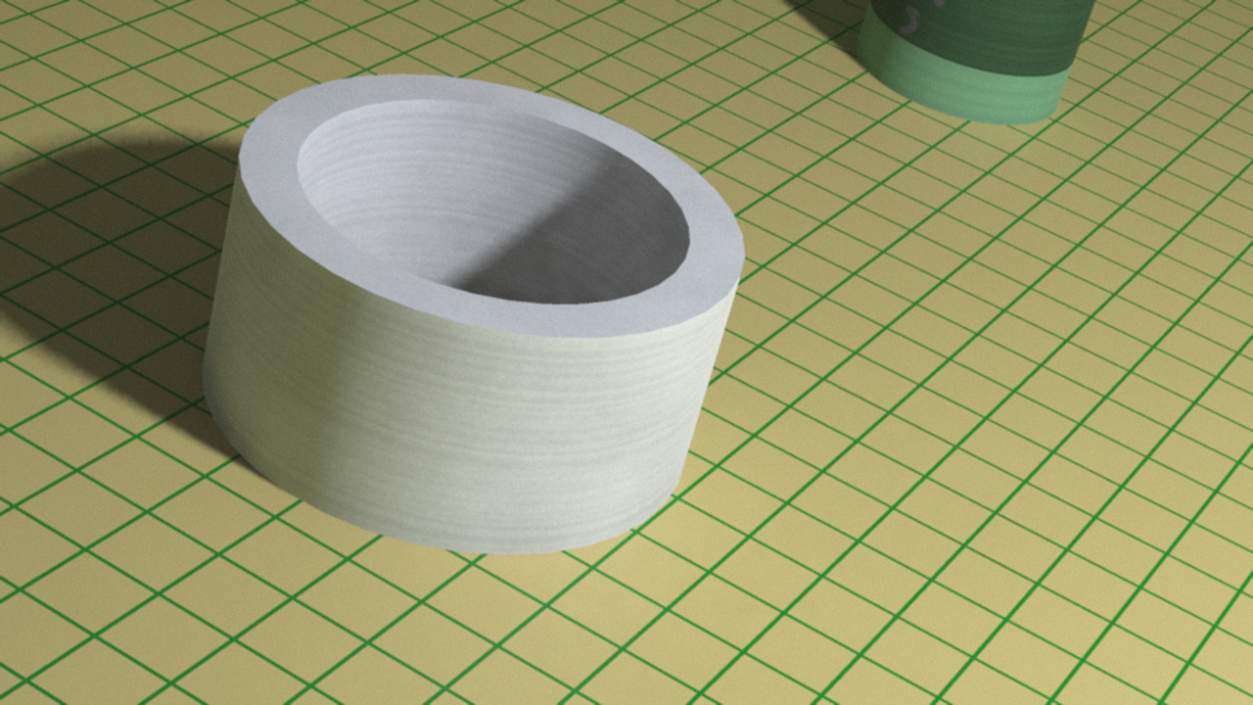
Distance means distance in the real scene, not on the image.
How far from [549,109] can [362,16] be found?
14.6 centimetres

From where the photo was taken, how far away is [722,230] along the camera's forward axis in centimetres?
48.1

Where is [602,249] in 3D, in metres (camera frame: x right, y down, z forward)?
(-0.005, -0.021, 0.509)

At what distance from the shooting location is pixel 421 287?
436 mm

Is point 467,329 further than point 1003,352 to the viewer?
No

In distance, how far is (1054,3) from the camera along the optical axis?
2.162 ft

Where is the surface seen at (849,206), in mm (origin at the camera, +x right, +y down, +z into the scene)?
(55, -36, 613)

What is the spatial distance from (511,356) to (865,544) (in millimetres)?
94

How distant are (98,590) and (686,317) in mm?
114

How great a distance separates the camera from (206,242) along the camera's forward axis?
526 millimetres

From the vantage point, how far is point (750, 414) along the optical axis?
519 mm

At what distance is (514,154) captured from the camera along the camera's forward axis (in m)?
0.51

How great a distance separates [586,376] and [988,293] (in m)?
0.18

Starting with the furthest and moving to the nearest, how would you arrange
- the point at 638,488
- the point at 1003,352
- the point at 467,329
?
the point at 1003,352 → the point at 638,488 → the point at 467,329

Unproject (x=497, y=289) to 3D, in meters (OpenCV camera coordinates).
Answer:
(-0.027, -0.013, 0.525)

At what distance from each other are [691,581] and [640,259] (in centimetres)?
7.2

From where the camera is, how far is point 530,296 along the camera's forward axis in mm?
523

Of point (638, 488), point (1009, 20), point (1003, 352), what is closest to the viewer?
point (638, 488)

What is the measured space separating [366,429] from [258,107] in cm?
16.2

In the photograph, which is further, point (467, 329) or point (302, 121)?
point (302, 121)

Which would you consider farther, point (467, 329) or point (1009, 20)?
point (1009, 20)

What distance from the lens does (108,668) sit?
40.6 cm

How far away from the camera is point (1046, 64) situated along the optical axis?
67.1 cm
